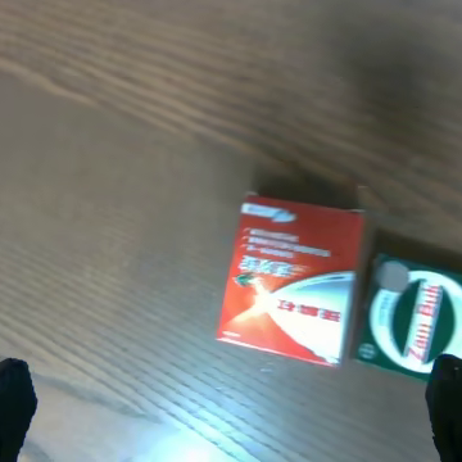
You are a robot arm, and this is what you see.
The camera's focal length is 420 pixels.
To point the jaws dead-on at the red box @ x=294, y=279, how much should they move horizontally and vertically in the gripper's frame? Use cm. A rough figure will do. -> 4 cm to the right, then 6 cm down
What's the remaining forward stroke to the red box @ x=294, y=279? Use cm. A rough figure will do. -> About 13 cm
